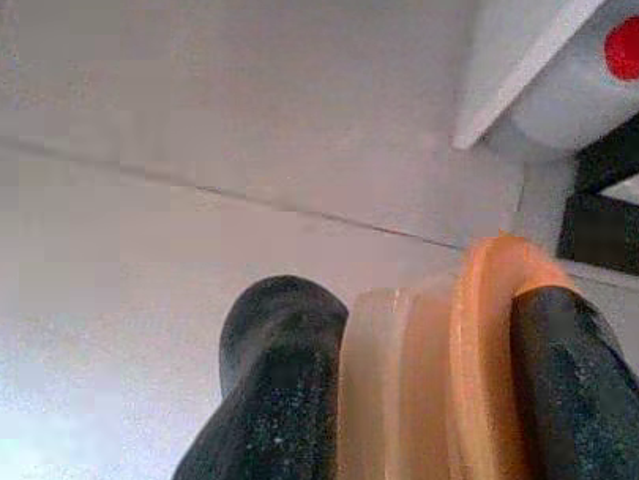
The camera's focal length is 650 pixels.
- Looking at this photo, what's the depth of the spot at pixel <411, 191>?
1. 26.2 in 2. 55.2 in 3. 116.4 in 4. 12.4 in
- 1
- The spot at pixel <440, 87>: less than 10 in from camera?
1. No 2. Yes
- 1
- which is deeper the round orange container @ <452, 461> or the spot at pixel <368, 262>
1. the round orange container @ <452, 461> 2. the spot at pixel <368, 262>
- 2
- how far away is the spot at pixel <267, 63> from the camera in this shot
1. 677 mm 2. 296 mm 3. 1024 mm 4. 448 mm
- 1
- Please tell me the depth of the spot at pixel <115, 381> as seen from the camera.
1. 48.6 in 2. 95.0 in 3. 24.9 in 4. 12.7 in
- 3
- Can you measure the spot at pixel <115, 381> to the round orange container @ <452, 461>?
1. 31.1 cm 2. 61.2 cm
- 2
